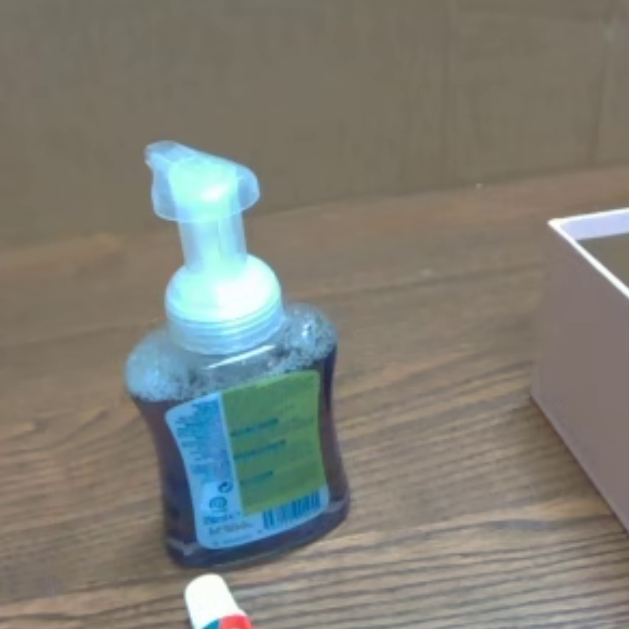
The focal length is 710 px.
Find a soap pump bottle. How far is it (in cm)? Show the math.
Location: (228, 370)
Edge pixels: (129, 359), (335, 343)
Size in the image = √((335 − 129)² + (359 − 343)²) = 207 px
Real size ≈ 7.8 cm
Distance from the camera = focal length × real size / size in the image = 710 × 7.8 / 207 = 26.8 cm
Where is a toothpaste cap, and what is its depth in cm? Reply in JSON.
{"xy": [208, 597], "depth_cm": 26.4}
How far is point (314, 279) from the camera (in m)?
0.511
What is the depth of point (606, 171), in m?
0.645
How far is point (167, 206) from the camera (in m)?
0.239
